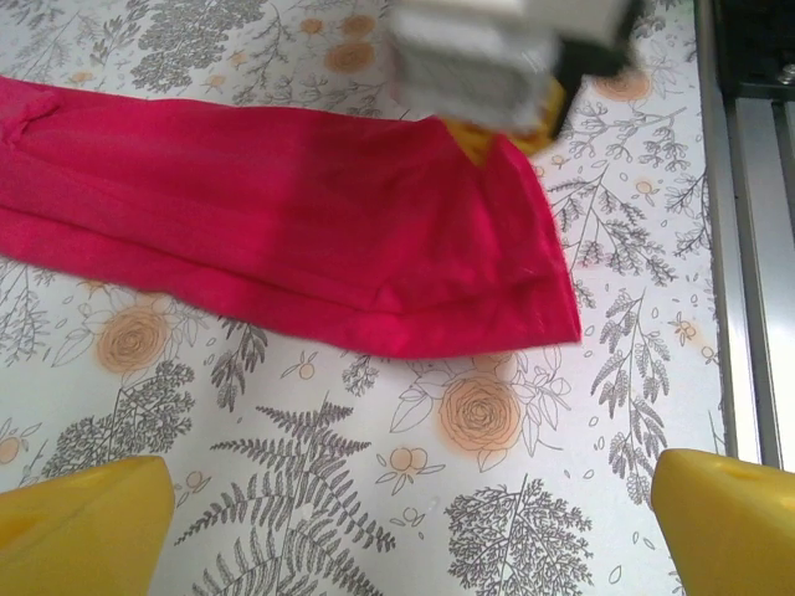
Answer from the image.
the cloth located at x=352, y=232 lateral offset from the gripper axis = left: 0.031m
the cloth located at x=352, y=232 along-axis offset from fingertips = 0.200m
